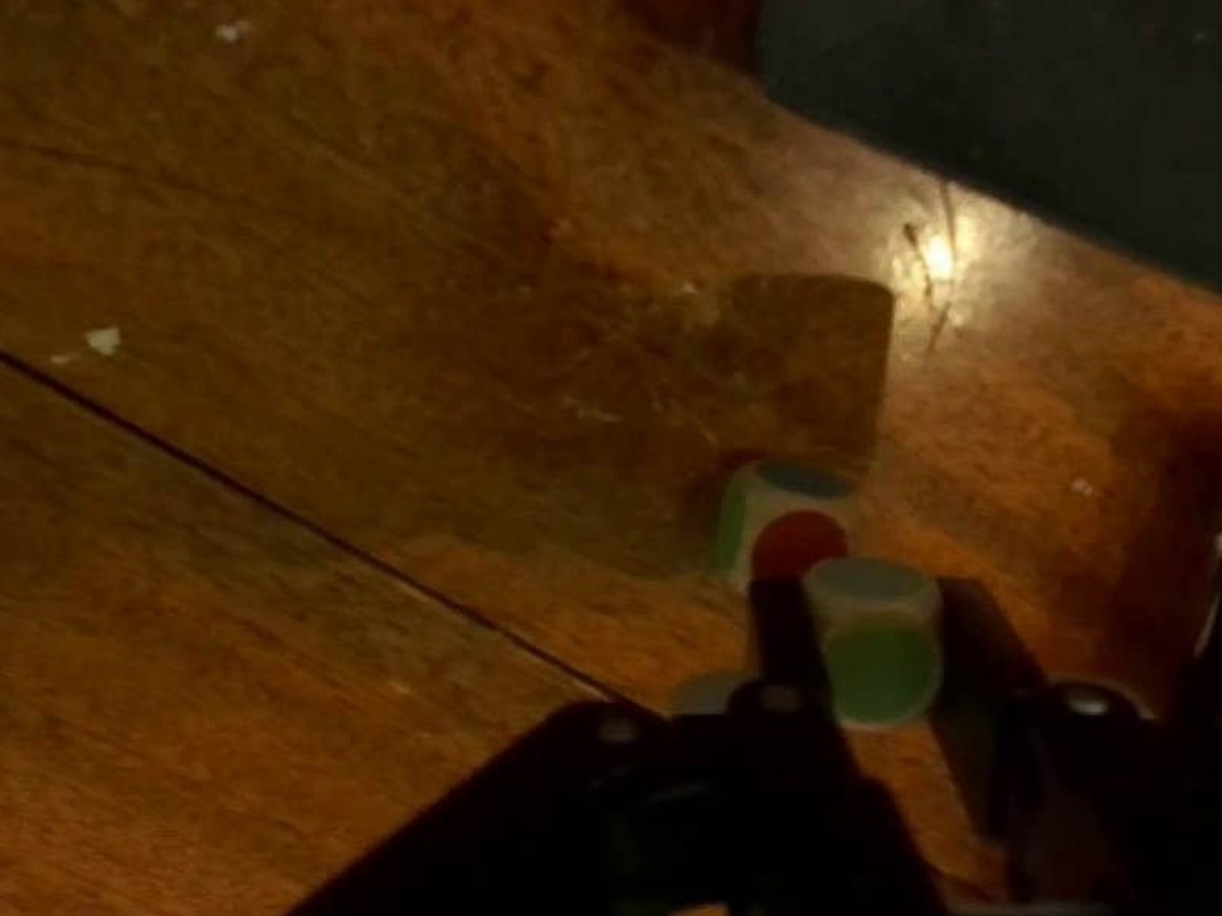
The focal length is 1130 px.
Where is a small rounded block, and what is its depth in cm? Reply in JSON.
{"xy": [788, 501], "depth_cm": 18.3}
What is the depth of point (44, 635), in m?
0.192
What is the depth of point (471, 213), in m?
0.170
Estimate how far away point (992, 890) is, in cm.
23.9
